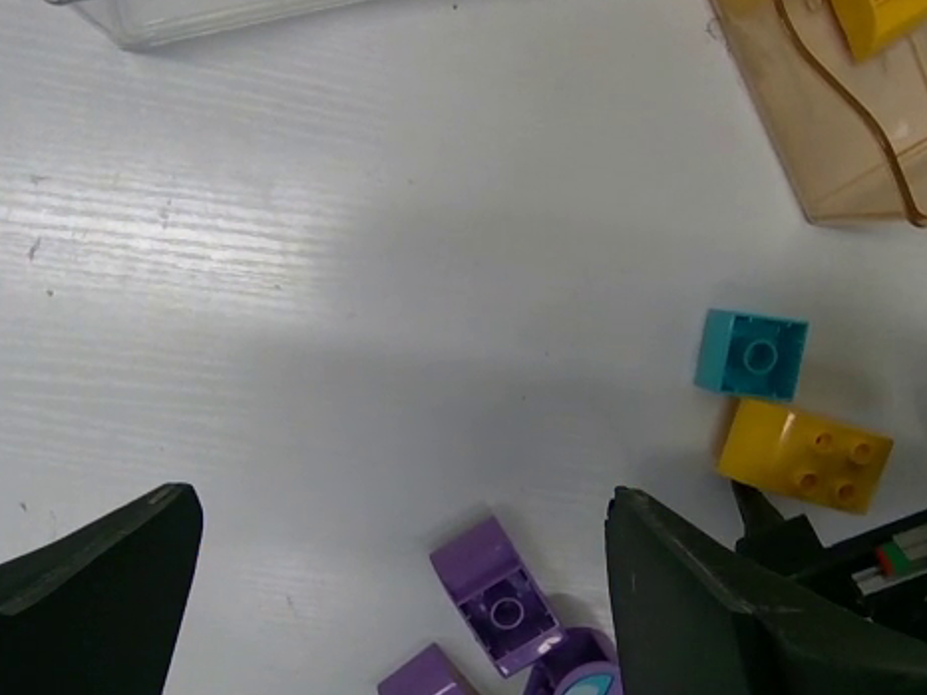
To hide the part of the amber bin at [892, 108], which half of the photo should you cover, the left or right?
right

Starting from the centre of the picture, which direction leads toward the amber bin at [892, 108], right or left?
right

